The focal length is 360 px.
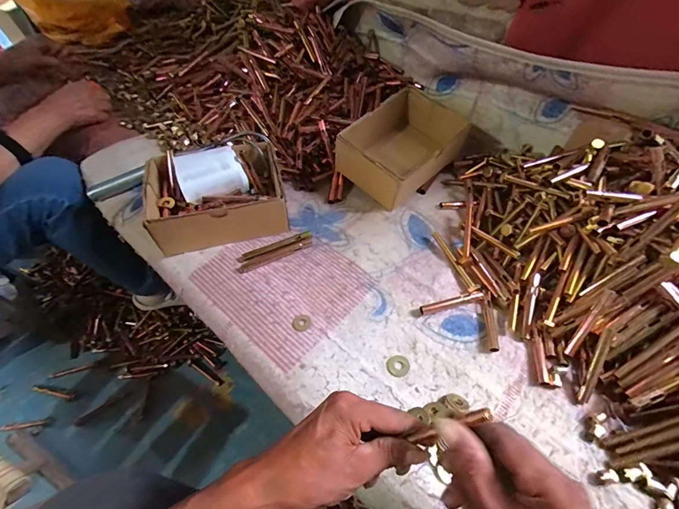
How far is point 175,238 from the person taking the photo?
0.484 metres

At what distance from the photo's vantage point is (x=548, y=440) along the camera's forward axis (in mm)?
357

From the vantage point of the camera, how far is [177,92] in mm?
793

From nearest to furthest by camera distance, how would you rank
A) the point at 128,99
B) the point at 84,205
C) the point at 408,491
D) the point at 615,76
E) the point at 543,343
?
the point at 408,491, the point at 543,343, the point at 615,76, the point at 84,205, the point at 128,99

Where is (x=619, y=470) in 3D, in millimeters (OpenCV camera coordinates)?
(268, 207, 336)

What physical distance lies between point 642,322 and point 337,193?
0.431 metres

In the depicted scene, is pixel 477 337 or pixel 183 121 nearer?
pixel 477 337

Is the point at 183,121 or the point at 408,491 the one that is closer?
the point at 408,491

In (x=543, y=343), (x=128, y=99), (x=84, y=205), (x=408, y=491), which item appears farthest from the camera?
(x=128, y=99)

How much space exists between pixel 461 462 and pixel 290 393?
7.99 inches

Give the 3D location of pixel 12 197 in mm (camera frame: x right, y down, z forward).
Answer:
(-529, -92, 581)

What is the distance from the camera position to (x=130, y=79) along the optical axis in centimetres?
84.6

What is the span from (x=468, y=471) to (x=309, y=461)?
0.355ft

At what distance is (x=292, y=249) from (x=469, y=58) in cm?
47.3

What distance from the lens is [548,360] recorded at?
0.409m

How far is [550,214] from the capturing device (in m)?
0.466

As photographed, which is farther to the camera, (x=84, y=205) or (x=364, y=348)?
(x=84, y=205)

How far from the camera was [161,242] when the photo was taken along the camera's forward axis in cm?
48.1

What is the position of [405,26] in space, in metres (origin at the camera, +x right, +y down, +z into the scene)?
(0.132, -0.456, 0.710)

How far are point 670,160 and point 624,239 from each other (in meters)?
0.102

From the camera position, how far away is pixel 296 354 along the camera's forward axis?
0.415m

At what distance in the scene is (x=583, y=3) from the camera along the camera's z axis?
1.702ft

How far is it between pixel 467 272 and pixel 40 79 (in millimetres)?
946
